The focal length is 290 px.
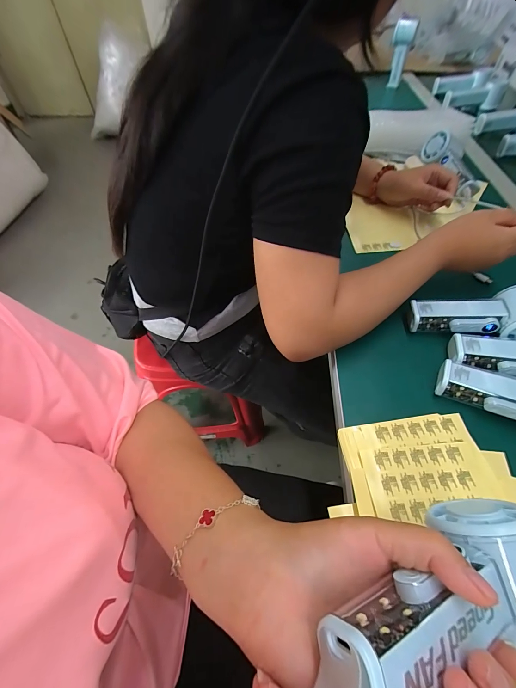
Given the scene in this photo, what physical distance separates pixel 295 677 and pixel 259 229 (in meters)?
0.34

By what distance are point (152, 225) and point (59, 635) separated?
0.42 m

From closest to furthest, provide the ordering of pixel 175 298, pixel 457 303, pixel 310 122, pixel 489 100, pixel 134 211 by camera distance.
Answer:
pixel 310 122
pixel 457 303
pixel 134 211
pixel 175 298
pixel 489 100

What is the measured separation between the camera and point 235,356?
1.900ft

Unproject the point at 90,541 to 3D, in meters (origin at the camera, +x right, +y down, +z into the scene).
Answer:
(-0.104, 0.123, 0.183)

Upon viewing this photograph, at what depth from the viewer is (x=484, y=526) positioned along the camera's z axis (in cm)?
16.0

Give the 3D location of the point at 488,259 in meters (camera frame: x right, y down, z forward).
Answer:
(0.278, -0.102, 0.353)

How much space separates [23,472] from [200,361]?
0.42m

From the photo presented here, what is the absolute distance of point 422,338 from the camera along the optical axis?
1.212ft

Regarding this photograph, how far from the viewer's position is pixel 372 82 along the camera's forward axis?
2.984ft

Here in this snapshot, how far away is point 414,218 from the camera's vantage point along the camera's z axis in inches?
20.34

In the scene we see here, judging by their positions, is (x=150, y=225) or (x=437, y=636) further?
(x=150, y=225)

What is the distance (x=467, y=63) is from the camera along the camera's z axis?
1.02m

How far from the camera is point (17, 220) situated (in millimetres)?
2034

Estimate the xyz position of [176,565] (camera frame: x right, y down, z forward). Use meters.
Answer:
(-0.047, 0.129, 0.170)

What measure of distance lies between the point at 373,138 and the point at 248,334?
486mm

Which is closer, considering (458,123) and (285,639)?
(285,639)

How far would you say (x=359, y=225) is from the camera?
0.51 m

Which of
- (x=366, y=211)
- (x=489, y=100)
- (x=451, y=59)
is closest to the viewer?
(x=366, y=211)

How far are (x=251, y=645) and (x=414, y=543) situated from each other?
0.292 feet

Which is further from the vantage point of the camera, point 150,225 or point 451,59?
point 451,59

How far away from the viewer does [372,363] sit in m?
0.37

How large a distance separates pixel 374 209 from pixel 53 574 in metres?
0.64
